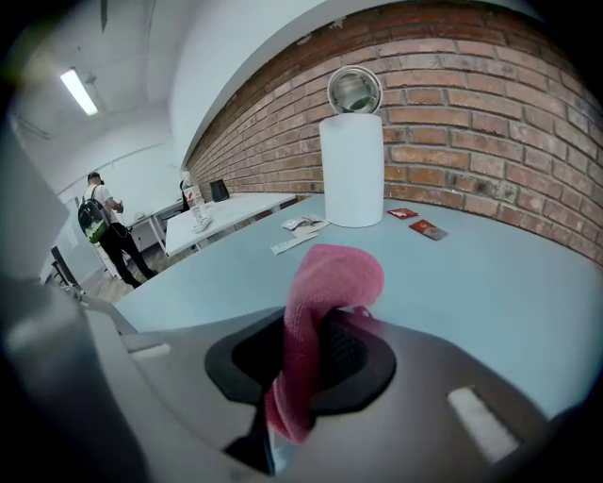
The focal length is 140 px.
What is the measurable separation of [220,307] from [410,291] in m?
0.231

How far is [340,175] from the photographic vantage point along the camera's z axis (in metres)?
0.255

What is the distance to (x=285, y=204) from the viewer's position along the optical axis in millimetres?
678

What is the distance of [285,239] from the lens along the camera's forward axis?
0.942 feet

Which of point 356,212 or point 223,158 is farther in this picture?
point 223,158

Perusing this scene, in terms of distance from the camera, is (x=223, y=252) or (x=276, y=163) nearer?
(x=223, y=252)

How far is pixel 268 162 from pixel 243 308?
77.9 cm

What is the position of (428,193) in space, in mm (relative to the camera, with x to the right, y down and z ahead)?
(372, -131, 336)

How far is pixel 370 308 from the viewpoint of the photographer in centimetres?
13.2

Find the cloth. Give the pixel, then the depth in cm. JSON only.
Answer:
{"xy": [324, 293], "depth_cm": 8.8}

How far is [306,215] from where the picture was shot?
38.2cm

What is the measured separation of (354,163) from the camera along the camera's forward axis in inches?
9.10

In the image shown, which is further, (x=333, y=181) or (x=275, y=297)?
(x=333, y=181)

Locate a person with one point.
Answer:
(115, 241)

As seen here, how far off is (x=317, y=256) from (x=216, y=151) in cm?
154.6

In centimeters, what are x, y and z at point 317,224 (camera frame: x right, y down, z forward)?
(3.0, -3.1, 32.0)

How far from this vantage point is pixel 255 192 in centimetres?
94.1

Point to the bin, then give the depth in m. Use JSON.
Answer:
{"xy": [353, 165], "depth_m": 0.233}

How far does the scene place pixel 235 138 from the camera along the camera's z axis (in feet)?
2.723

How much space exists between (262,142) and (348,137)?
66.7 centimetres
